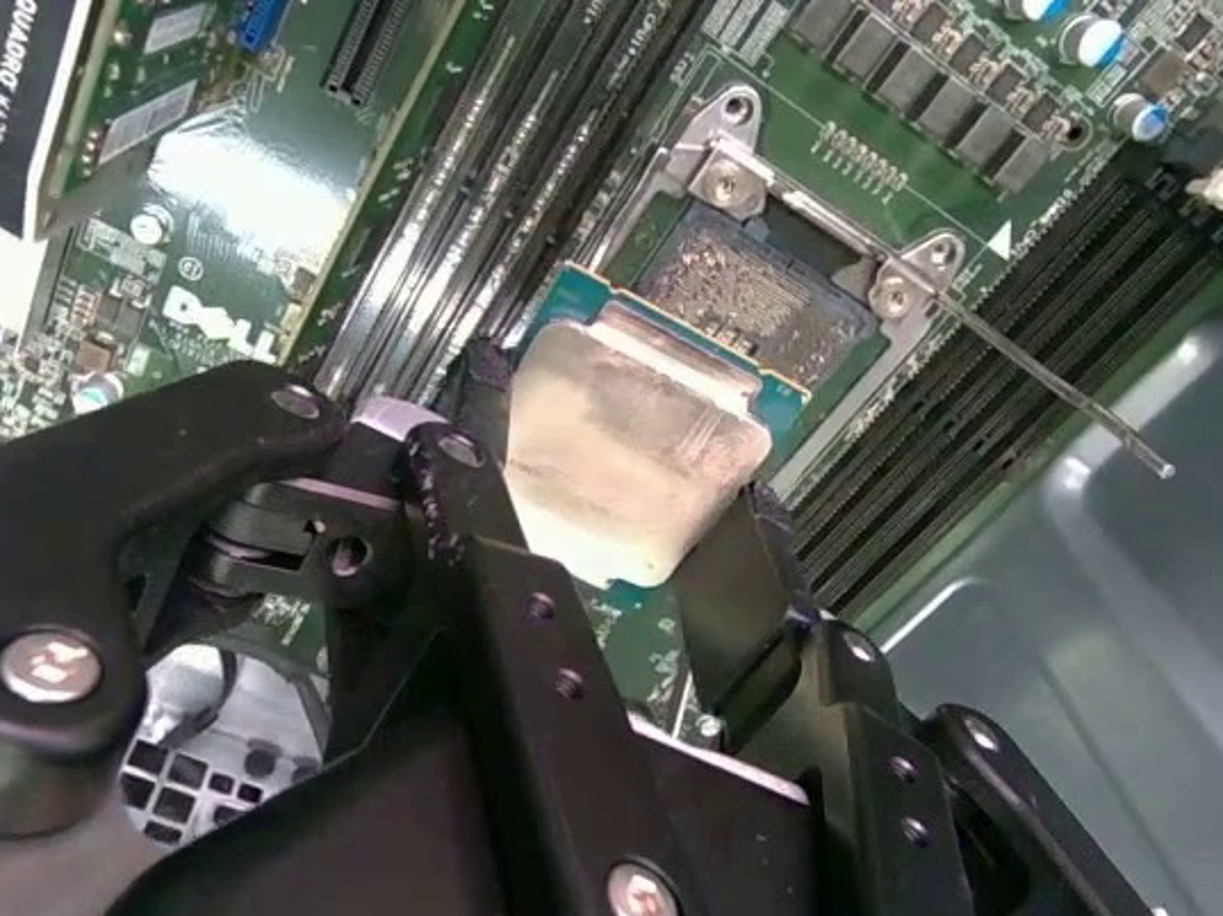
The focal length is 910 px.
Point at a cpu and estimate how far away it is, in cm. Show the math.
Location: (636, 427)
Opposite edges: (511, 382), (728, 504)
Size in pixels = √((728 - 511)² + (504 - 382)²) = 249 px
Actual size ≈ 4.1 cm
Depth = focal length · actual size / size in pixels = 910 · 4.1 / 249 = 15.0 cm
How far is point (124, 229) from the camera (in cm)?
19.1
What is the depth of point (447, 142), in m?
0.179
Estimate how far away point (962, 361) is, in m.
0.206
